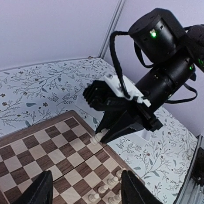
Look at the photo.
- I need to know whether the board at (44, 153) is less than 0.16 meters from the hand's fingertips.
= No.
